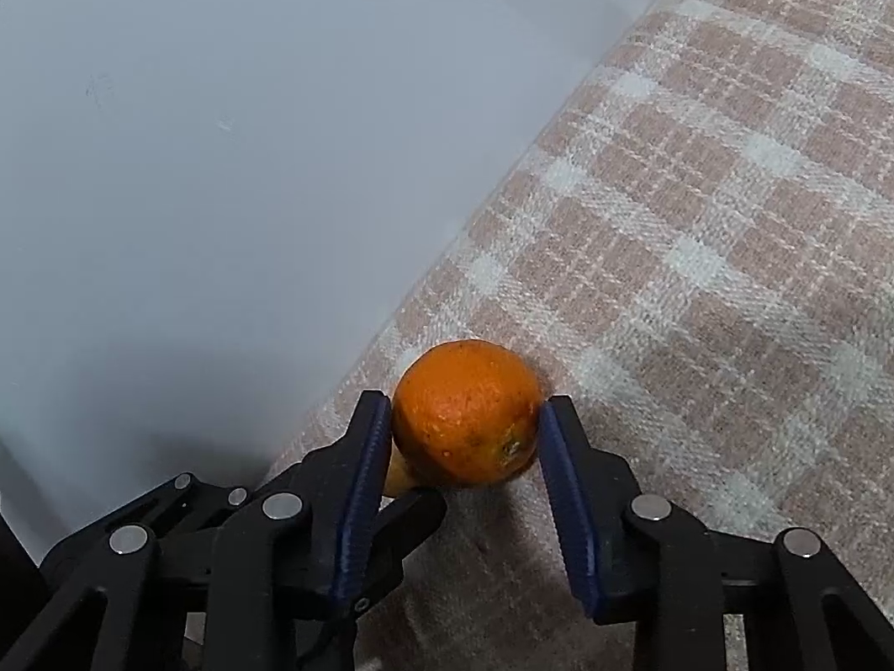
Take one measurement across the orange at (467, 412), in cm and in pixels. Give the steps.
Real size ~ 3.5 cm
Edges: (462, 487), (473, 339)
Apparent size = sqrt((473 - 462)**2 + (487 - 339)**2) = 148 px
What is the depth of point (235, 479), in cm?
18.1
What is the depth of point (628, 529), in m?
0.072
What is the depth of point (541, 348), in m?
0.138
